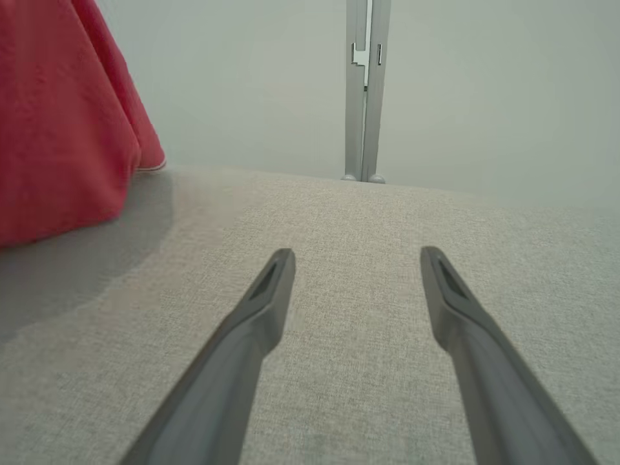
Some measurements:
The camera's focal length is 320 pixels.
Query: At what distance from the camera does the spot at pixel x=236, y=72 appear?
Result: Roughly 60.4 cm.
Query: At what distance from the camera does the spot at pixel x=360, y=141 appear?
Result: Roughly 62.7 cm.
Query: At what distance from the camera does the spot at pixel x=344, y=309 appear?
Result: Roughly 21.5 cm.
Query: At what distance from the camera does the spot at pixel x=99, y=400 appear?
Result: Roughly 17.7 cm.
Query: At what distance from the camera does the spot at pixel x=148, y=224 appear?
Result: Roughly 30.8 cm.
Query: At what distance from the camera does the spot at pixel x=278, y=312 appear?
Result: Roughly 9.0 cm.
